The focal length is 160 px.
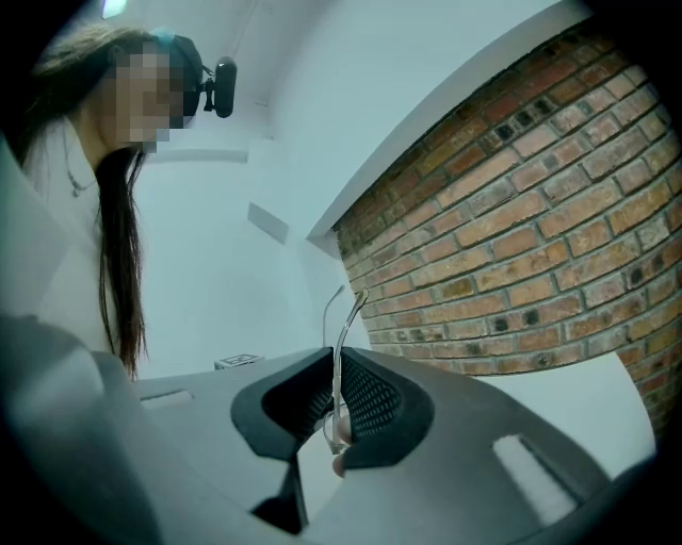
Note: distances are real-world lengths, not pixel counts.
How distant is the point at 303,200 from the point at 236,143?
69.9cm

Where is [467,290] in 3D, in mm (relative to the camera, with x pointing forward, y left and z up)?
(355, -326, -52)

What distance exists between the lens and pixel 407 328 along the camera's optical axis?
51.6cm

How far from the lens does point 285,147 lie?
77.5 centimetres

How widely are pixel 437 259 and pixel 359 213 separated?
1.186 ft

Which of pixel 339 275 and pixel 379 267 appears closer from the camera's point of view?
pixel 379 267

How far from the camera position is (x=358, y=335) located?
68.1cm

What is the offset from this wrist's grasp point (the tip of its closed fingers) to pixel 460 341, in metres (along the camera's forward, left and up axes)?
(0.264, -0.341, -0.147)

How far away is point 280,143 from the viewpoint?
2.713ft

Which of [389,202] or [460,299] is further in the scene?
[389,202]

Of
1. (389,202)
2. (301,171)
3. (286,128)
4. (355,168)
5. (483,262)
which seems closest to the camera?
(483,262)

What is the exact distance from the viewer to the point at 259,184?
0.741 meters

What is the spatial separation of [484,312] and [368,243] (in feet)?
1.484

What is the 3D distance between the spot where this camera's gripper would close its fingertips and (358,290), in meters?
0.607

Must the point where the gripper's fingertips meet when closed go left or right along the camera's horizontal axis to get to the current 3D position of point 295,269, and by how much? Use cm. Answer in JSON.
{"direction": "left", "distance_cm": 19.3}

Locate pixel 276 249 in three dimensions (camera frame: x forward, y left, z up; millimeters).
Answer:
(674, 288, 91)

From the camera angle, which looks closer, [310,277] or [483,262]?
[483,262]

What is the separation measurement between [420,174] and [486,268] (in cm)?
32.5

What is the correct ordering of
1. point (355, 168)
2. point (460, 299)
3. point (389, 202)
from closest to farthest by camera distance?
point (460, 299) < point (355, 168) < point (389, 202)

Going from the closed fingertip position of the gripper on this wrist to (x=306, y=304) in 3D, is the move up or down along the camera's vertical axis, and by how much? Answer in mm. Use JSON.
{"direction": "down", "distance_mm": 91}

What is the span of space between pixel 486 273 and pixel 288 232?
29.51 inches

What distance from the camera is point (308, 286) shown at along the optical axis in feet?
2.219

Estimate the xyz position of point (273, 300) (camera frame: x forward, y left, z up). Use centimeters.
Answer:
(60.3, 27.3, -12.1)

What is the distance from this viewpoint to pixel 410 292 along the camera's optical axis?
1.629ft

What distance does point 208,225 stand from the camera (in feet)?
1.899

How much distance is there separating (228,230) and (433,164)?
0.809 metres

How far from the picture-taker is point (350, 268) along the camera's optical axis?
0.739 meters
